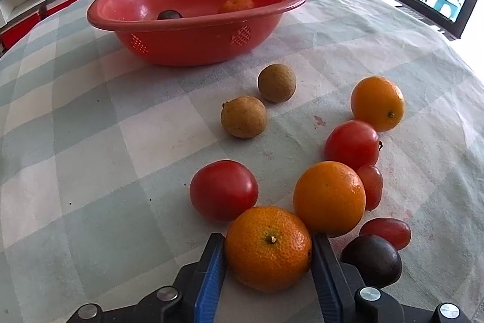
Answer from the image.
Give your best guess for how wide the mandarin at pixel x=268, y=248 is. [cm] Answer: 3.6 cm.
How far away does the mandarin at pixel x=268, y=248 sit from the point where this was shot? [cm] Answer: 10.4 cm.
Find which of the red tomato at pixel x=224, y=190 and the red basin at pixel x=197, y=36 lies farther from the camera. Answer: The red basin.
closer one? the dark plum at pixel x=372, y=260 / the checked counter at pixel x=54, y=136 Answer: The dark plum.
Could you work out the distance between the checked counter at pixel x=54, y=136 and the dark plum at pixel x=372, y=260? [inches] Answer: 8.6 in.
